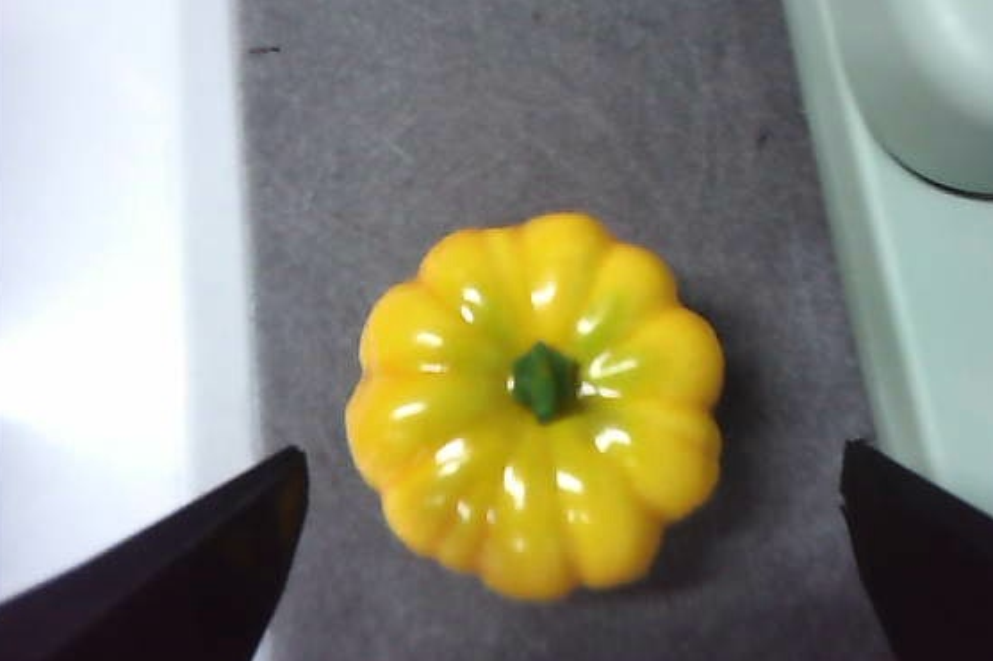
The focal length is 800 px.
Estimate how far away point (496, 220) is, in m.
0.220
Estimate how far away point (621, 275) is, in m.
0.165
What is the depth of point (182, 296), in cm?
21.6
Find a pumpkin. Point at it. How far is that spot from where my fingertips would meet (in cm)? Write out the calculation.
Where the fingertips would meet: pixel (580, 471), depth ≈ 12.3 cm
Pumpkin: pixel (537, 405), depth ≈ 15.3 cm
Forward = object depth - fingertip depth = 15.3 - 12.3 = 3.0 cm
Right of the fingertips ≈ -0.8 cm
Down from the fingertips ≈ -0.6 cm
Total distance = √(forward² + right² + down²) = √(3.0² + (-0.8)² + (-0.6)²) = 3.2 cm
